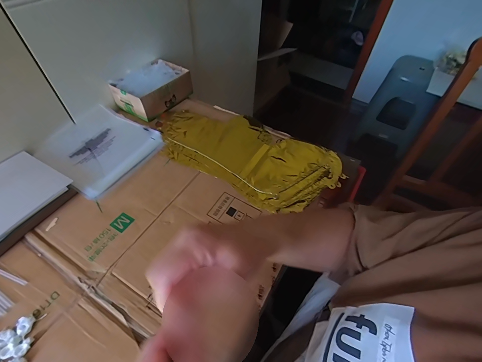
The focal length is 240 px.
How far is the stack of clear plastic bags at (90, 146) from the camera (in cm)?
58.5
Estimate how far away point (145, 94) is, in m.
0.645
